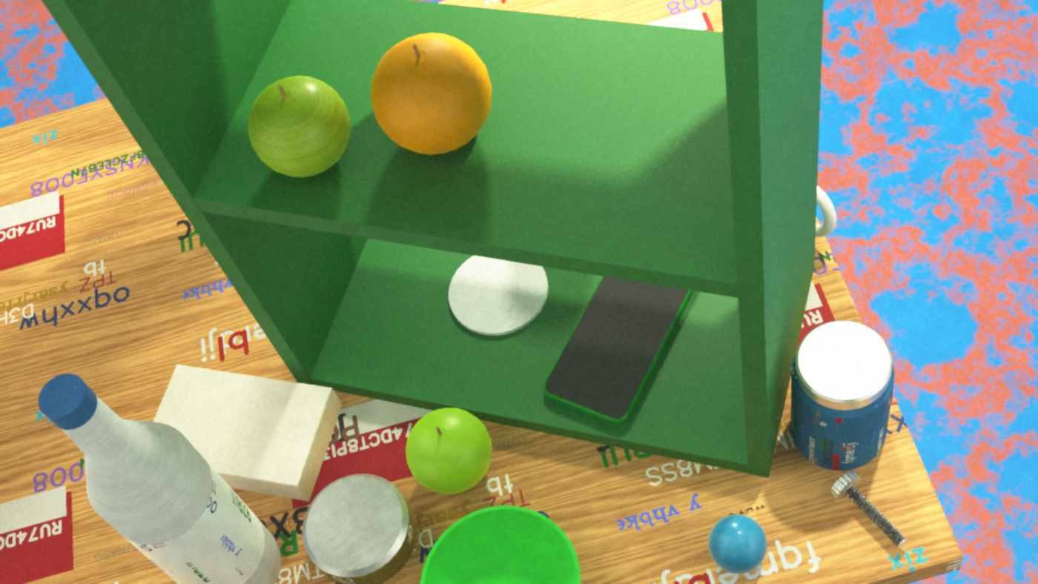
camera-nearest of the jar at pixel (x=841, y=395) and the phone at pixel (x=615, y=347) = jar
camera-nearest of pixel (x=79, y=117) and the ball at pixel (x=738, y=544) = ball at pixel (x=738, y=544)
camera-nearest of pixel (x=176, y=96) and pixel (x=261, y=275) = pixel (x=176, y=96)
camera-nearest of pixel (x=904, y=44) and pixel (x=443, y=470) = pixel (x=443, y=470)
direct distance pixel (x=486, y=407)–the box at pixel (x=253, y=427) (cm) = 19.1
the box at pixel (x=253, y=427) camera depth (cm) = 107.4
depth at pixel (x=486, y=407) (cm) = 106.5
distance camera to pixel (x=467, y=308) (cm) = 111.4
